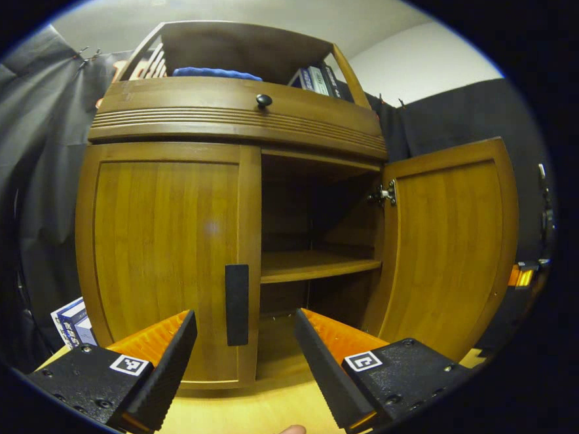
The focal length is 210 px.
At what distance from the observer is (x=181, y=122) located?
23.8 centimetres

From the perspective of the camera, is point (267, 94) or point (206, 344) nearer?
point (206, 344)

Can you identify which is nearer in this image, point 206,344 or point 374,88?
point 206,344

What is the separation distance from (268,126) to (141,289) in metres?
0.326

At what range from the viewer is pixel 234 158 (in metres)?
0.274

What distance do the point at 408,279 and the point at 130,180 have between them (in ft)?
1.601

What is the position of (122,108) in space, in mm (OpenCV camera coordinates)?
(-241, -195, 200)

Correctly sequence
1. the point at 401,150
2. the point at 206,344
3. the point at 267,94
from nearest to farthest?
the point at 206,344, the point at 267,94, the point at 401,150

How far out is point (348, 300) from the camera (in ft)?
1.642

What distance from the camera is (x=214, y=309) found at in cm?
25.4

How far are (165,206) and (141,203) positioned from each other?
0.033 metres

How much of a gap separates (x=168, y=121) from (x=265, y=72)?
0.590 meters

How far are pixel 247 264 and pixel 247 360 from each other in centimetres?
20.6

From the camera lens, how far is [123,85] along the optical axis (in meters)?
0.199

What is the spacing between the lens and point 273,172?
429 mm

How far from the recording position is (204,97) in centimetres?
25.6

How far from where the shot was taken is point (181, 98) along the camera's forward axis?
9.48 inches

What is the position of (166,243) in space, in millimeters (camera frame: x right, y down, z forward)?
(-156, 39, 232)

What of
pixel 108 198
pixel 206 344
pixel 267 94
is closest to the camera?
pixel 108 198

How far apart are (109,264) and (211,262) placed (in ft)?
0.479

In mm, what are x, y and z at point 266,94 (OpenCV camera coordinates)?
(-26, -236, 299)

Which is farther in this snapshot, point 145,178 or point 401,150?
point 401,150

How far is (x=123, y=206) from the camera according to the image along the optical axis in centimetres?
20.8
